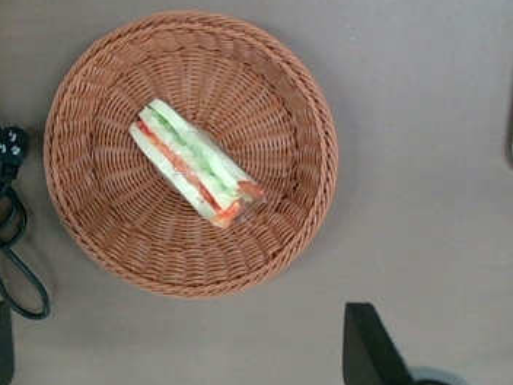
<question>Under 9.8 inches from my fingertips to the wedge? (Y/N)</question>
<answer>N</answer>
